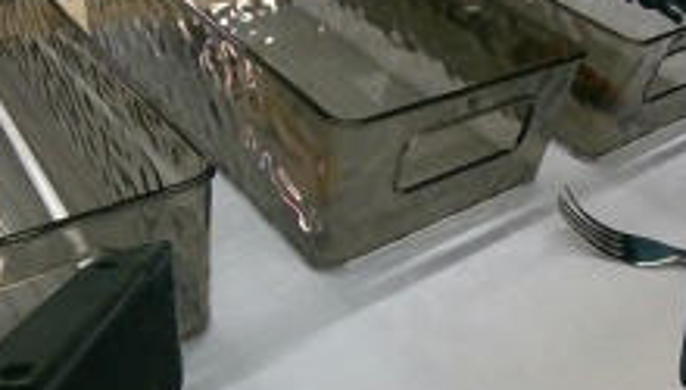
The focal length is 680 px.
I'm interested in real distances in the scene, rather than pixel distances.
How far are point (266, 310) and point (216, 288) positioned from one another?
0.024 metres

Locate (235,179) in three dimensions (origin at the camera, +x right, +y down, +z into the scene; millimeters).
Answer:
(-51, -7, 328)

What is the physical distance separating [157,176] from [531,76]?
166mm

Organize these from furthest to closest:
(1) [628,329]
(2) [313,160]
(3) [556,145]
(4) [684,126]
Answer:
(4) [684,126] > (3) [556,145] > (1) [628,329] > (2) [313,160]

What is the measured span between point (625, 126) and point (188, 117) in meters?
0.246

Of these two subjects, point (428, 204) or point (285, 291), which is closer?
point (285, 291)

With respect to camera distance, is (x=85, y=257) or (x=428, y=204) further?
(x=428, y=204)

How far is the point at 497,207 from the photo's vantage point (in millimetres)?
346

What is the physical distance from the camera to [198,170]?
0.743 feet

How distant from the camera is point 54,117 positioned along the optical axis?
348mm

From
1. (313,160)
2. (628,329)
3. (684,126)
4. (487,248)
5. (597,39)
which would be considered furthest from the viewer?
(684,126)

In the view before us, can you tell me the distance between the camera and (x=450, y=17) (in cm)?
39.2

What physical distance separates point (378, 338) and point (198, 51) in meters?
0.155

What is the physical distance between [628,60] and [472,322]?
0.563 ft

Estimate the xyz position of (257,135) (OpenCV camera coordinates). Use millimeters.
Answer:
(-36, -25, 297)

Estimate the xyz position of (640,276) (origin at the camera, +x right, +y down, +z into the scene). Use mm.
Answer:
(143, 39, 315)

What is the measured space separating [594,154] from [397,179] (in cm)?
16.3

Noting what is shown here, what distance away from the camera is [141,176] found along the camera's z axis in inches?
10.78

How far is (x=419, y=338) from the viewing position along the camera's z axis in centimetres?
27.0

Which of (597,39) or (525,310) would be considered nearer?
(525,310)

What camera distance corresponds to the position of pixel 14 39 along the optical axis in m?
0.372

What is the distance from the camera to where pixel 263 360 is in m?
0.253

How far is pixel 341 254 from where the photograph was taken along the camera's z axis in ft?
0.959
